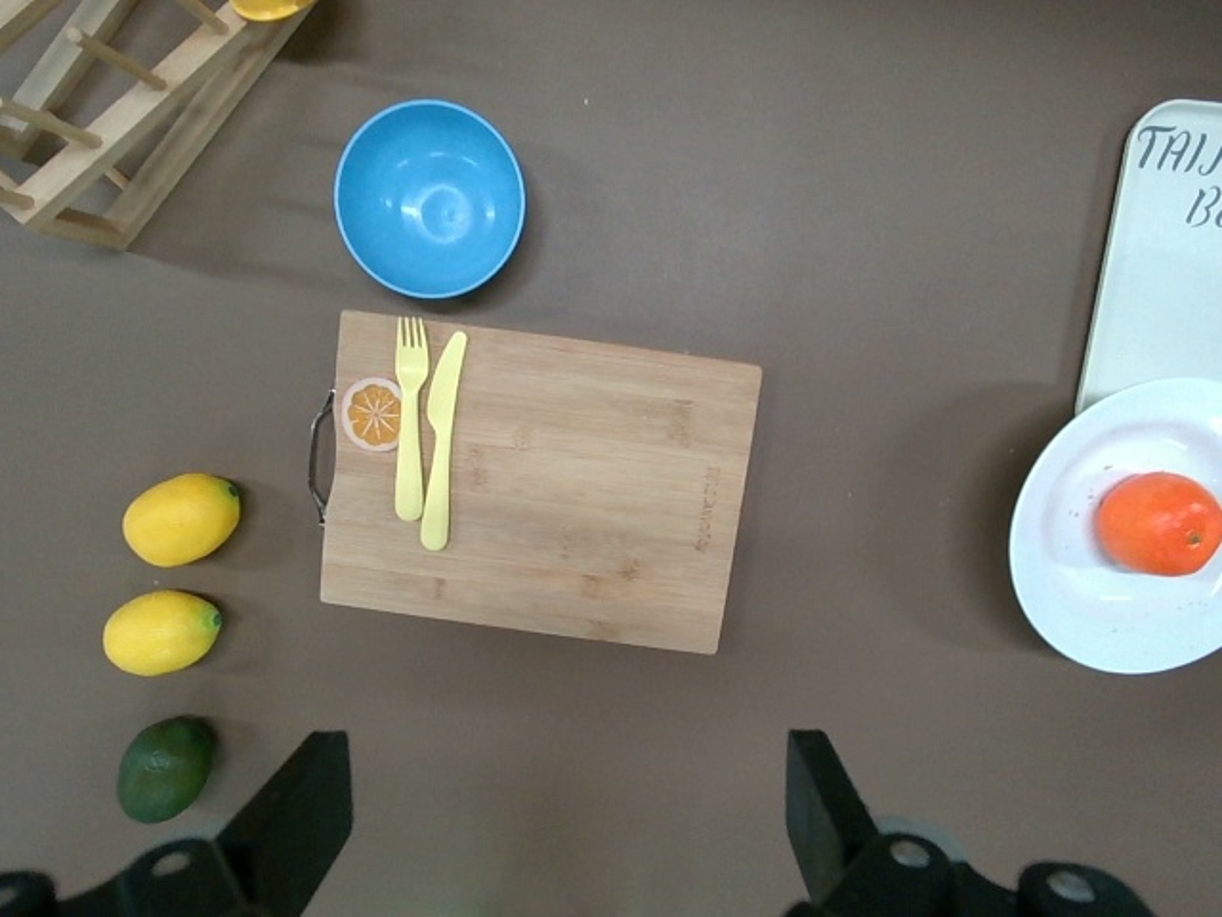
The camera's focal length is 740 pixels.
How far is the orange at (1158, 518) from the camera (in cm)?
55.9
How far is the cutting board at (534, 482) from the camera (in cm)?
58.2
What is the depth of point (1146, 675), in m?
0.621
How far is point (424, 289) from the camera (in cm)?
53.9
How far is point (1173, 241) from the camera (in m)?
0.567
